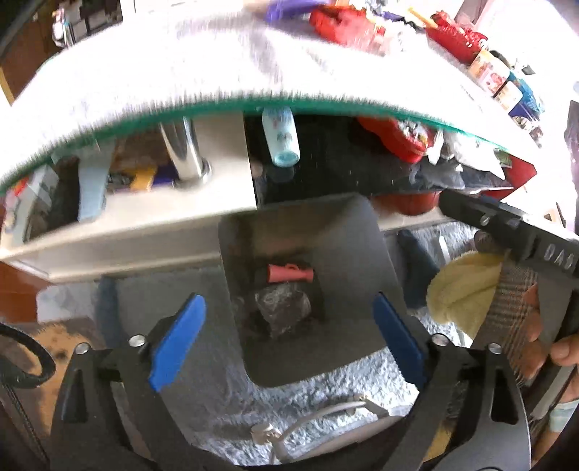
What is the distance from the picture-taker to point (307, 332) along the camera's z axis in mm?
210

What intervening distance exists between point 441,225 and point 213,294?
0.665 m

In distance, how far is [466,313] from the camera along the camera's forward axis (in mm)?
293

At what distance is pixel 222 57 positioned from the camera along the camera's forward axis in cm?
11.5

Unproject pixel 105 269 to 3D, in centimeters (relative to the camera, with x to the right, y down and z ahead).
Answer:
(-38.6, 7.6, 34.1)

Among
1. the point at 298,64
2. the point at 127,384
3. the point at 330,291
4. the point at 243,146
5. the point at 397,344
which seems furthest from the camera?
the point at 243,146

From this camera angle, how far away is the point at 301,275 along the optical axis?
0.232 meters

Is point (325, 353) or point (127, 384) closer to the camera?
point (127, 384)

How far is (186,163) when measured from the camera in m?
0.222

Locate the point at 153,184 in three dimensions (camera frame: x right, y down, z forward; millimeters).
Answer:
(-171, -61, 238)

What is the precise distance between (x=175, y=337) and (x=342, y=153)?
12.81 inches

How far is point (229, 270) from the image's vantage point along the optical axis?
0.220 meters

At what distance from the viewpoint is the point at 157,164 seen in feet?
0.803

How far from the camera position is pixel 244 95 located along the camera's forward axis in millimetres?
101

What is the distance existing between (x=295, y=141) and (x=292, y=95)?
173 millimetres

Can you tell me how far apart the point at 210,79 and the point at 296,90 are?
0.051m

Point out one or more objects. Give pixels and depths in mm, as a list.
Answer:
- bin [347,232]: 258 mm

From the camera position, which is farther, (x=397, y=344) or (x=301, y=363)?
(x=301, y=363)
